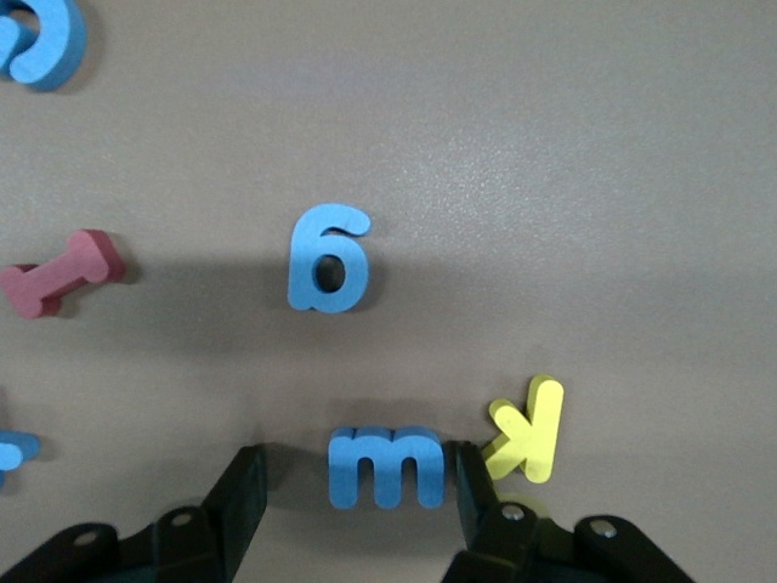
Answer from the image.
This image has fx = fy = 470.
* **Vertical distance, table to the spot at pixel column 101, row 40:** 0.0 centimetres
